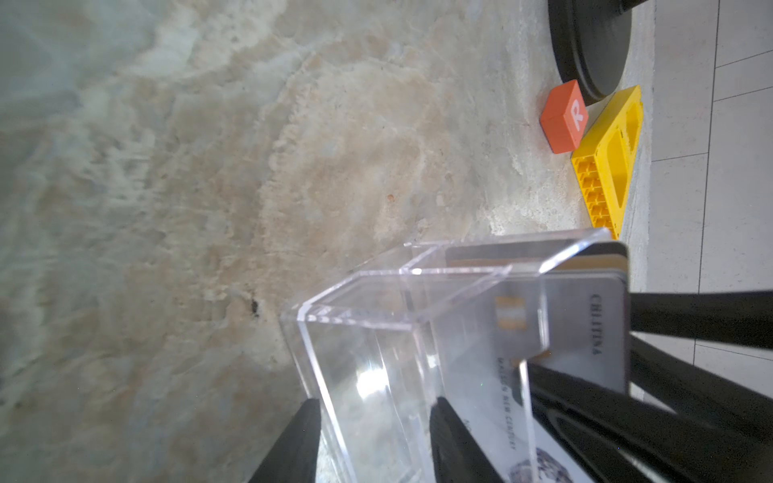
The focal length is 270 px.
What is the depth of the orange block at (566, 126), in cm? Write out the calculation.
True span ≈ 4.4 cm
Edge pixels: (554, 88), (574, 149)
Span in the image = √((574 - 554)² + (149 - 88)²) = 64 px
Depth = focal length · true span / span in the image = 270 · 4.4 / 64 = 18.6 cm
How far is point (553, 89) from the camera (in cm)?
19.5
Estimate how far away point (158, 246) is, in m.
0.07
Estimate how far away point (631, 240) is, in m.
0.35
